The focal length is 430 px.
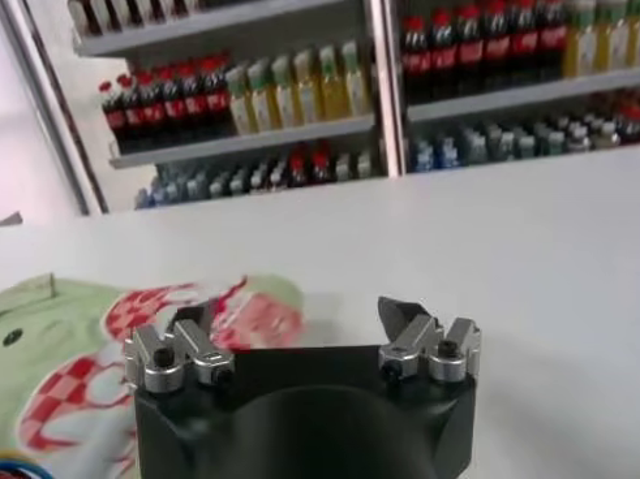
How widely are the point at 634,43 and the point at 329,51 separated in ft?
2.596

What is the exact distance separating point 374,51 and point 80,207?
173.1cm

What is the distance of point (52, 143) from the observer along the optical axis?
1991 mm

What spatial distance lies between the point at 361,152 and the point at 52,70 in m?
0.966

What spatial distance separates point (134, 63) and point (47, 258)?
1324 millimetres

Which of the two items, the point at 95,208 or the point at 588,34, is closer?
the point at 588,34

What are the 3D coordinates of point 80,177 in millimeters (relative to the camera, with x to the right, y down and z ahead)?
(-1210, -312, 2104)

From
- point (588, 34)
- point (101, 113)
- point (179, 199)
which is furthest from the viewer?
point (101, 113)

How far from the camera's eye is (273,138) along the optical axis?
130.8 cm

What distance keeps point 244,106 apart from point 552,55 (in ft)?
2.865

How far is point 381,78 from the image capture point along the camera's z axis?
1.134 meters

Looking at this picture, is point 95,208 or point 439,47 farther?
point 95,208

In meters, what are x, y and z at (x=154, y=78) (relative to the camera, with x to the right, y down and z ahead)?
(-0.517, -0.502, 1.311)

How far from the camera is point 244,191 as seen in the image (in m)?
1.409

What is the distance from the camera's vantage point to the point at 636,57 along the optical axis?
1128mm

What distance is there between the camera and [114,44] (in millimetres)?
1245

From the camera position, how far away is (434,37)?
118.1cm

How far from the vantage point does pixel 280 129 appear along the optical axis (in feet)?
4.293

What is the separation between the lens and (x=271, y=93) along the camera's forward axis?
1.288 meters

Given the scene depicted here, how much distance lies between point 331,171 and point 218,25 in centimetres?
54.1

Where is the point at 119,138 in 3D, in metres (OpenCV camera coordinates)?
(-0.662, -0.332, 1.380)

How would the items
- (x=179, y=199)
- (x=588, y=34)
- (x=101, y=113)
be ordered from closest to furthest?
(x=588, y=34) → (x=179, y=199) → (x=101, y=113)

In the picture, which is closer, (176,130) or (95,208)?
(176,130)
